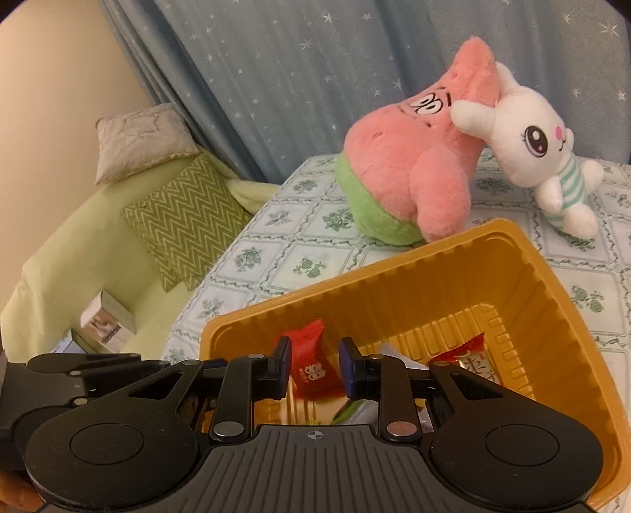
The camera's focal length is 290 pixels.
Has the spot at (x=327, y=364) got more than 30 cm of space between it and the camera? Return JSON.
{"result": false}

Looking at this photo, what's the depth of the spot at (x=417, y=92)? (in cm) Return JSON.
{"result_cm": 55.6}

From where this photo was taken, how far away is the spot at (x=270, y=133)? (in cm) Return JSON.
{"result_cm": 95.4}

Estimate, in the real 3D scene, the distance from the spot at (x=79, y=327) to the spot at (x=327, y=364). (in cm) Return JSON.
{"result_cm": 113.8}

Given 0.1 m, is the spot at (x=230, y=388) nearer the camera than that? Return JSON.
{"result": true}

